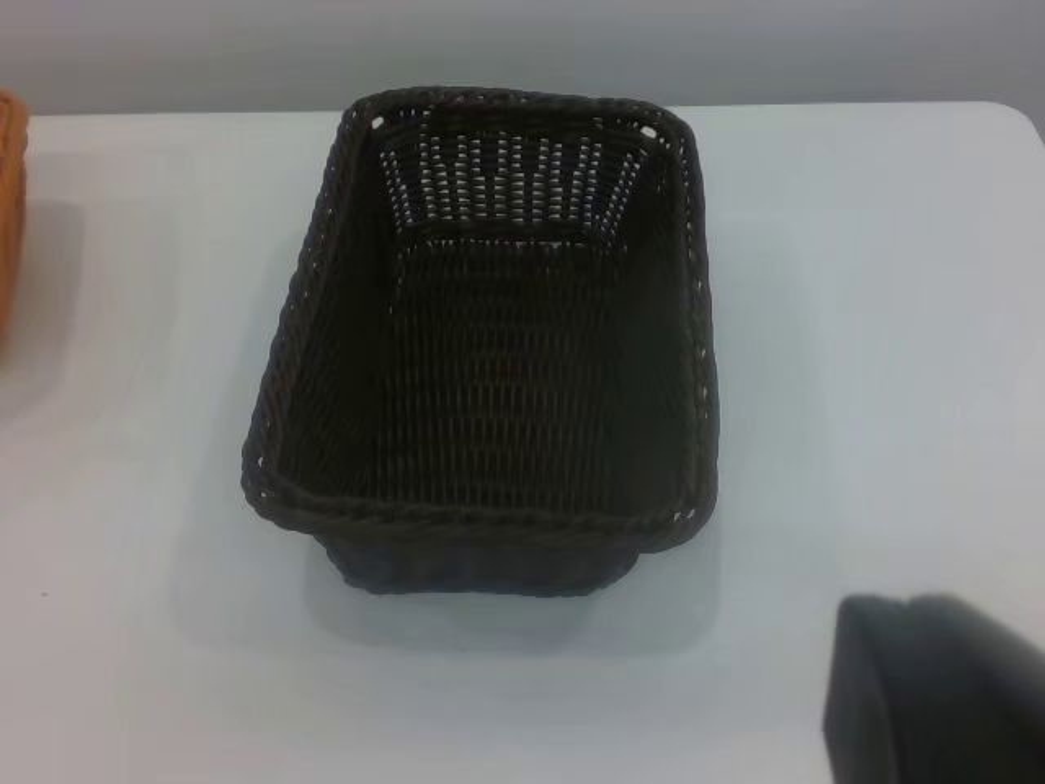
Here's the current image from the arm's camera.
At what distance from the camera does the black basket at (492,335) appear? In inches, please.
approximately 22.6 inches
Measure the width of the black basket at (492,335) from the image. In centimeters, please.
approximately 20.1 centimeters
